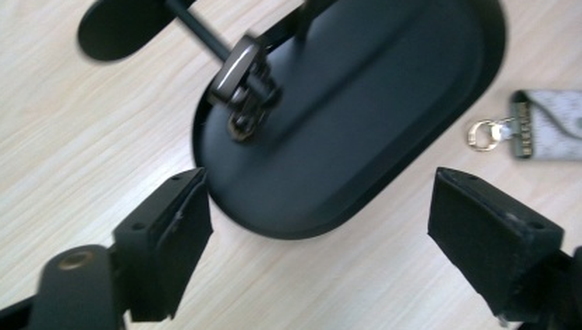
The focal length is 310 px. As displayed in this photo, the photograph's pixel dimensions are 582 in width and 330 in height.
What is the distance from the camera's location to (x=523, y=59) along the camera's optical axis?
0.947 ft

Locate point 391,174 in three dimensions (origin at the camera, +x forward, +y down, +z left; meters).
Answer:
(0.268, 0.009, -0.089)

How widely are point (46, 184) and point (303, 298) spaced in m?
0.23

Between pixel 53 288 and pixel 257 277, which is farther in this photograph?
pixel 257 277

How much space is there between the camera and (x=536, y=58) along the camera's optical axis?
0.952 ft

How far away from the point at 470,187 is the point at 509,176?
0.25m

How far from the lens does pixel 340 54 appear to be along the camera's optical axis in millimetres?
268

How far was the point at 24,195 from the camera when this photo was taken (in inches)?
9.39

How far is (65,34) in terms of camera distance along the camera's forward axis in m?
0.25

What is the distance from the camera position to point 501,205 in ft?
0.23

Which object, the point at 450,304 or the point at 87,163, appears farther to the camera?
the point at 450,304

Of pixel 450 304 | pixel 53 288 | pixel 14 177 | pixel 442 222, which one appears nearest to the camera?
pixel 53 288

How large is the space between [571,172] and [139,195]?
391 mm

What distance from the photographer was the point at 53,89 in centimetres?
24.6

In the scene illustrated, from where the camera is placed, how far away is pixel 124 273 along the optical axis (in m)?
0.06

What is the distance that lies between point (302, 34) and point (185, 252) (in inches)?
9.10

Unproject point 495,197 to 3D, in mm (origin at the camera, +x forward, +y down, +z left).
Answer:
(76, 8, -51)

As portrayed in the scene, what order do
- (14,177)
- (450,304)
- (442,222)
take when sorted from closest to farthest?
(442,222) → (14,177) → (450,304)

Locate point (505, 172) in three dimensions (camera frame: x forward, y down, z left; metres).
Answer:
(0.279, 0.007, -0.198)

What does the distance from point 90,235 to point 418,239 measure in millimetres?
275

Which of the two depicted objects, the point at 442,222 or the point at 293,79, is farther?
the point at 293,79

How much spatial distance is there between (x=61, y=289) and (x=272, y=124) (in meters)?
0.21

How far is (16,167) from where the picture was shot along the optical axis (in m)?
0.24
